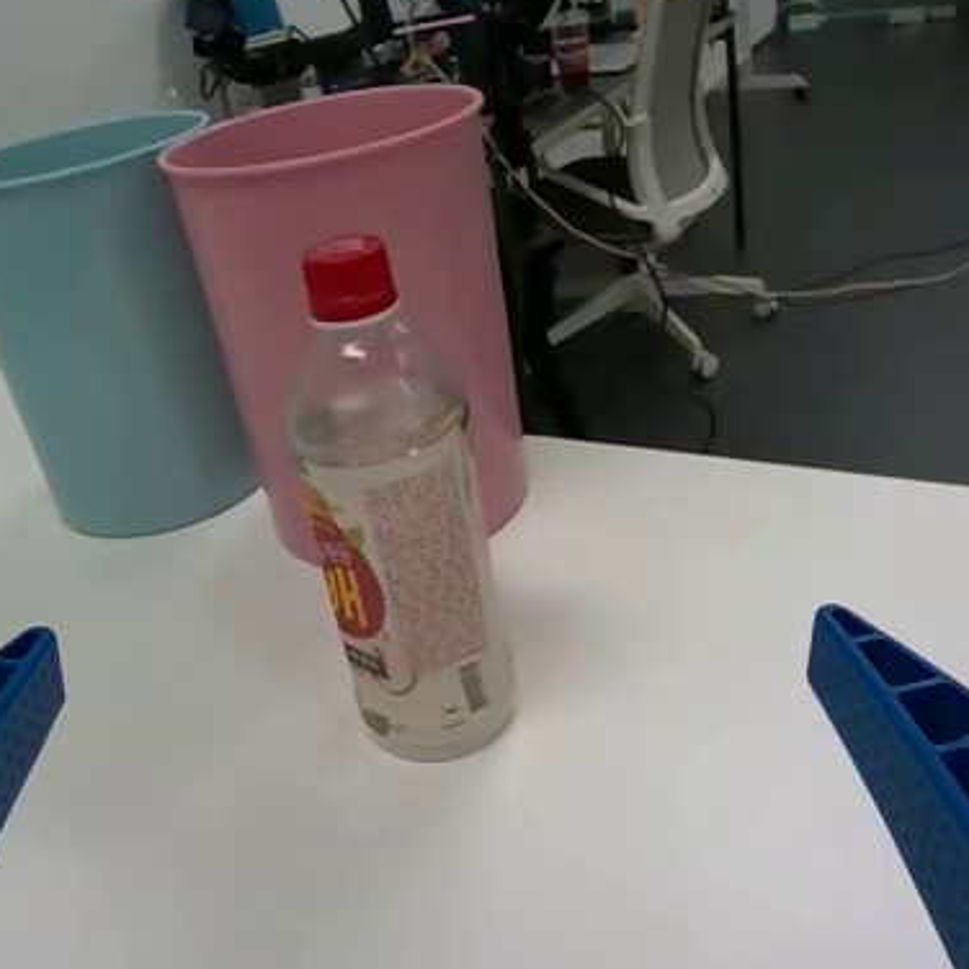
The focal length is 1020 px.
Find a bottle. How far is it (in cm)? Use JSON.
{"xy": [398, 519], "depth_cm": 36.1}
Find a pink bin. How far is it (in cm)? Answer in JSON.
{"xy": [421, 225], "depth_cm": 45.8}
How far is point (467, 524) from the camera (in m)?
0.38
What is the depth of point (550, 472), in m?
0.59
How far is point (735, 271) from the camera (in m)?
2.97
